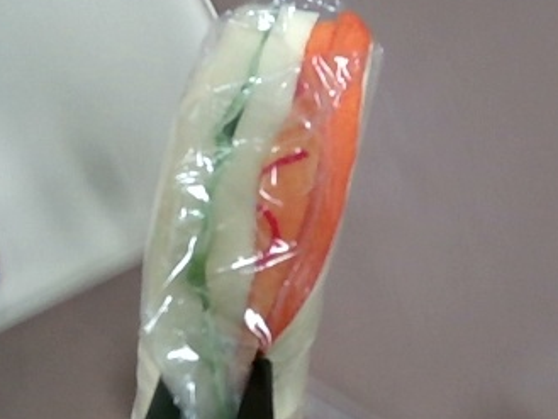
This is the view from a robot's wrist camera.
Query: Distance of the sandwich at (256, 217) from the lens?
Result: 146 mm
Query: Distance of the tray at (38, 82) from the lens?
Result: 423 mm
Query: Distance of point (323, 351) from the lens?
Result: 474 mm
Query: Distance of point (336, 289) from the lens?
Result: 466 mm
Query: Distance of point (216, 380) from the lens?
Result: 134 mm
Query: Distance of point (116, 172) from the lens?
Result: 437 mm
